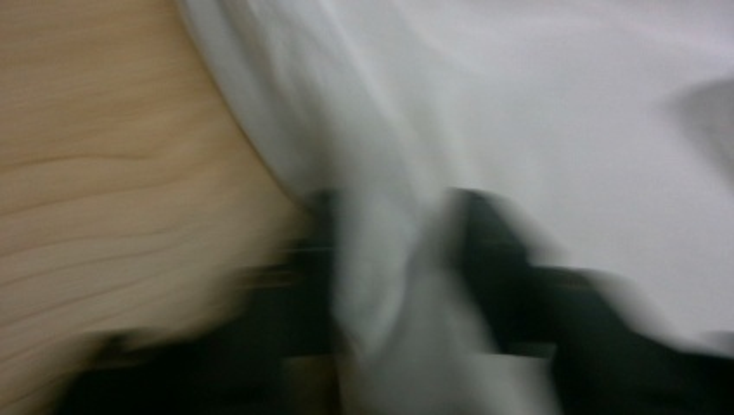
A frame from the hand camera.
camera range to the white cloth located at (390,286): 9.1 cm.
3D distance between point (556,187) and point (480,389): 7.9 cm.
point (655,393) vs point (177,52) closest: Point (655,393).
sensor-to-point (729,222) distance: 13.9 cm.
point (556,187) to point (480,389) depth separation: 4.8 cm.
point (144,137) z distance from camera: 11.6 cm.
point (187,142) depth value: 11.8 cm.
